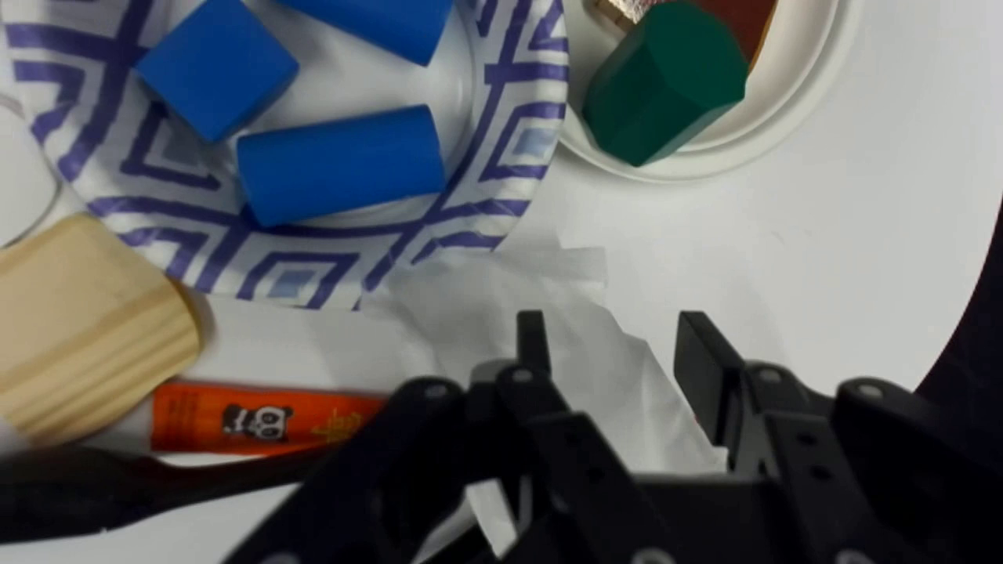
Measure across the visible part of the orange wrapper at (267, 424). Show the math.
Real size ≈ 2.4 cm
Edge pixels: (266, 454), (269, 390)
Apparent size = √((269 − 266)² + (454 − 390)²) = 64 px
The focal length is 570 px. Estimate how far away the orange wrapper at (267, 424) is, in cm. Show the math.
Depth = focal length × real size ÷ apparent size = 570 × 2.4 ÷ 64 = 21.4 cm
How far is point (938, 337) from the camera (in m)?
0.289
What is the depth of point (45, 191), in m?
0.183
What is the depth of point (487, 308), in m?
0.178
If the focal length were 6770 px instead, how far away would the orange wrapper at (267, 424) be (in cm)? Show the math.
Depth = focal length × real size ÷ apparent size = 6770 × 2.4 ÷ 64 = 253.9 cm
